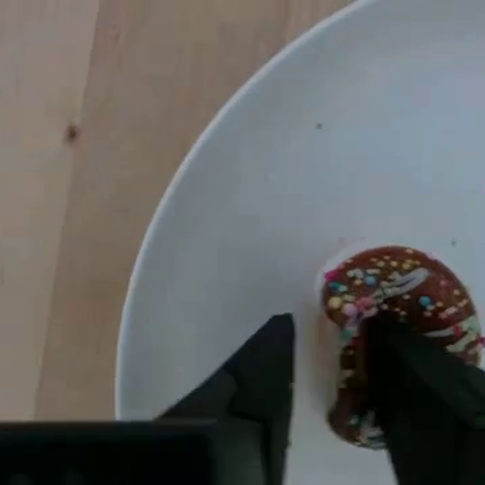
(1) Is the small brown sprinkled donut @ (402, 310) left or right of the gripper, and by how much?
Solution: right: 1.7cm
